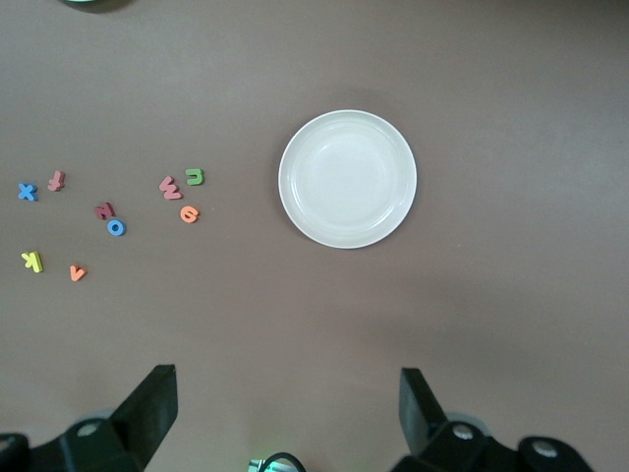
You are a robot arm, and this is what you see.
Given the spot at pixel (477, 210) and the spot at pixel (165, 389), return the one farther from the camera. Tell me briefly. It's the spot at pixel (477, 210).
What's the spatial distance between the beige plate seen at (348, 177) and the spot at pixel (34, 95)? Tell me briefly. Straight line: 48.6 centimeters.
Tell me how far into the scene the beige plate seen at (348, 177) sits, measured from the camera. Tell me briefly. Somewhere near 56.6 centimeters.
